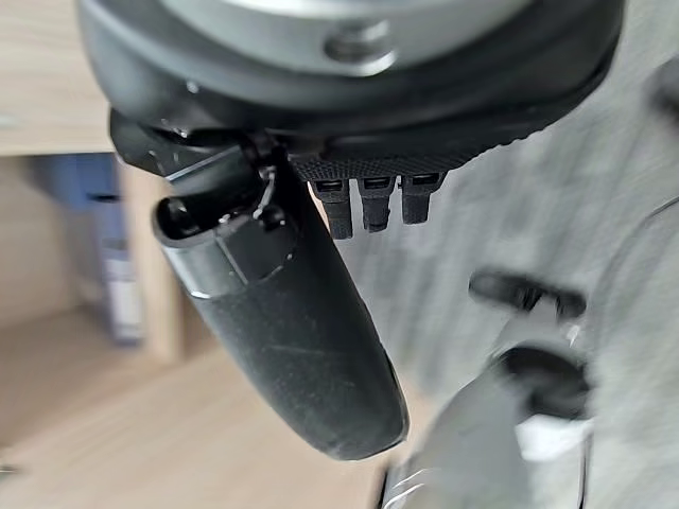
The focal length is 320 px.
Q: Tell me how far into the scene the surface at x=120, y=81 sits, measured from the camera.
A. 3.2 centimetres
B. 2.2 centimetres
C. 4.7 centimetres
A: C
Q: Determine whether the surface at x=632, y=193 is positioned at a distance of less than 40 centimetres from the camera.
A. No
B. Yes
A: A
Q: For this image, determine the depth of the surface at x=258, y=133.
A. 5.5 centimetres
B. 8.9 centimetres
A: A
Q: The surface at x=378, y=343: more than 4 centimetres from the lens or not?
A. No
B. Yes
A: B
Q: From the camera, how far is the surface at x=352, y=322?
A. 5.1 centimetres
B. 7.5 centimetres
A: B
